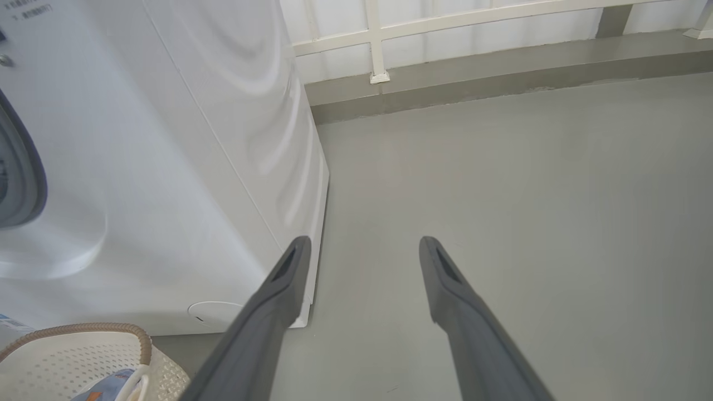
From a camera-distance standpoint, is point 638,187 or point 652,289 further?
point 638,187

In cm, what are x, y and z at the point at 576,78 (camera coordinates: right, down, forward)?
(65.7, -36.2, 78.7)

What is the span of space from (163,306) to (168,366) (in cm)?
7.9

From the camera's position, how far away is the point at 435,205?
0.57 m

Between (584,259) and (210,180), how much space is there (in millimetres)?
534

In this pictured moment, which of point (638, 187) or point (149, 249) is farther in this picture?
point (638, 187)

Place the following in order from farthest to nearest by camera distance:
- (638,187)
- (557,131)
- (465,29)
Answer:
(465,29)
(557,131)
(638,187)

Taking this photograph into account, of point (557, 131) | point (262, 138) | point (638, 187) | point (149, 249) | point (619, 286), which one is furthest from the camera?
point (557, 131)

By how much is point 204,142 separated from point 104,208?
11.9cm

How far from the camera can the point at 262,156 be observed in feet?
1.07

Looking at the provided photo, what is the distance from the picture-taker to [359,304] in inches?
17.50

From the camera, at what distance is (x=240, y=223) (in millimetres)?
267

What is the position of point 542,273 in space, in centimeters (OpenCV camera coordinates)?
(29.3, 11.7, 42.1)

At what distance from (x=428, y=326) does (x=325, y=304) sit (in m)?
0.17

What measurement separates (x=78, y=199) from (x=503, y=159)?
2.372 ft

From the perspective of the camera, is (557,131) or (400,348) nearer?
(400,348)

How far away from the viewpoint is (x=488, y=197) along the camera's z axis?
554 mm

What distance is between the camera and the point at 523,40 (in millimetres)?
894

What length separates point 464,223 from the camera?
1.708ft

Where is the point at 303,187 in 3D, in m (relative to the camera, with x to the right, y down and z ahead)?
(-0.091, -0.019, 0.467)

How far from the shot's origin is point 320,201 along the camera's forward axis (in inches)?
22.54

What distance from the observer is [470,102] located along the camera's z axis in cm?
84.1

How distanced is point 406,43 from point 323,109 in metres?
0.36
